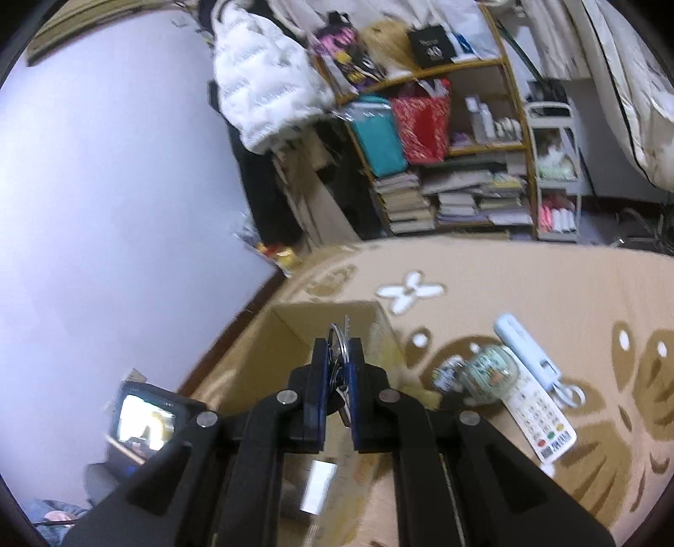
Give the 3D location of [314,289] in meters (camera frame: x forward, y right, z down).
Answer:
(0.535, -0.046, 0.021)

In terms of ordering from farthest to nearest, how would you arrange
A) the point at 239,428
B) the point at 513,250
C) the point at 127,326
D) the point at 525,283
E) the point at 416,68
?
the point at 127,326
the point at 416,68
the point at 513,250
the point at 525,283
the point at 239,428

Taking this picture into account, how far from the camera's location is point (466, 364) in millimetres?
266

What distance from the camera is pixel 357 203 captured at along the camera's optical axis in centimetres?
118.8

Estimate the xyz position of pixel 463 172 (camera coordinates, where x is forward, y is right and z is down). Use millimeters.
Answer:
(905, 514, -435)

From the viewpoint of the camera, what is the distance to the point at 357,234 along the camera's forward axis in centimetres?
117.4

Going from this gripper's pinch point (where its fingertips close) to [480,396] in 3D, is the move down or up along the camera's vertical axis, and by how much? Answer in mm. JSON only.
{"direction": "down", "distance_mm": 84}

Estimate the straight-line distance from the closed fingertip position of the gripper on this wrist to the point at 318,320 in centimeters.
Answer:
17.6

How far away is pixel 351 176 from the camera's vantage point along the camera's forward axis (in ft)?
3.774

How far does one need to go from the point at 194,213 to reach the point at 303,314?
100.1 centimetres

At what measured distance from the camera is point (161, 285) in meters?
0.943

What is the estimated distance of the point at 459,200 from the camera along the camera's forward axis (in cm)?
95.3

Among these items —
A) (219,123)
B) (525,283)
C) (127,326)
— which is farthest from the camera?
(219,123)

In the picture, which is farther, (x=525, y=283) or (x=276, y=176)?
(x=276, y=176)

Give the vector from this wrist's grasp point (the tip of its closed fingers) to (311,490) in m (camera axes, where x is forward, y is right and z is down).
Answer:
(0.068, -0.027, 0.178)

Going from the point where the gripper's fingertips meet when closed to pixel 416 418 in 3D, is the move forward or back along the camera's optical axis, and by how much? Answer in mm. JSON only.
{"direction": "back", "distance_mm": 63}

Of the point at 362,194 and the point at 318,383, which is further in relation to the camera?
the point at 362,194

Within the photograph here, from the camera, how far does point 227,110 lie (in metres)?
0.681

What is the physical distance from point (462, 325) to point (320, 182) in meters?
0.916

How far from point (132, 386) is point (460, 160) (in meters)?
1.105

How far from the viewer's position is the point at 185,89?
0.852 meters

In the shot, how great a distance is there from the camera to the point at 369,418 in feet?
0.234

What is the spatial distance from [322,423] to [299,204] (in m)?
1.111

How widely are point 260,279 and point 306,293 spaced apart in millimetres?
884

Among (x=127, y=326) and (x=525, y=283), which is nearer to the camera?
(x=525, y=283)

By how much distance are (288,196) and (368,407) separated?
3.556ft

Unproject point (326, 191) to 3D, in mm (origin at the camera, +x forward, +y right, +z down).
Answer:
(1071, -45, -377)
